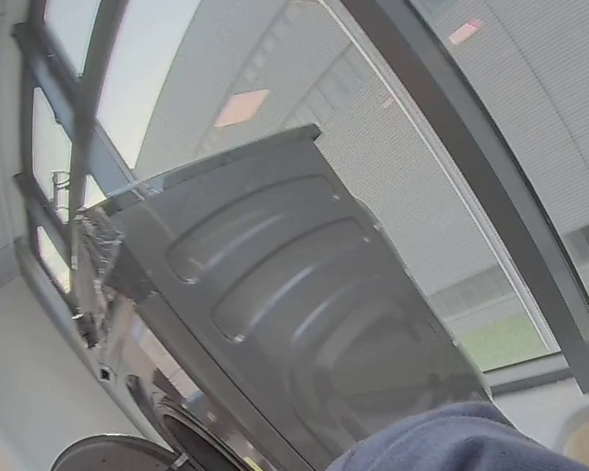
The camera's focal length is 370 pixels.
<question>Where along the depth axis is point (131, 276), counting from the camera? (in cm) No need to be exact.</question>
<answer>I'd estimate 41 cm.</answer>
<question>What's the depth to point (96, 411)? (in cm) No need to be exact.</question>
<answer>I'd estimate 377 cm.</answer>
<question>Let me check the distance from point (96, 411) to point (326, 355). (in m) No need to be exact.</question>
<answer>Estimated: 4.32 m.</answer>
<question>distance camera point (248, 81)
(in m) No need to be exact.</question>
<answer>1.23 m or so.</answer>
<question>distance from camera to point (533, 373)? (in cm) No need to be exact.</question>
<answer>Somewhere near 85 cm.</answer>
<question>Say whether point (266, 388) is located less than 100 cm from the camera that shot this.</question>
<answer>Yes</answer>
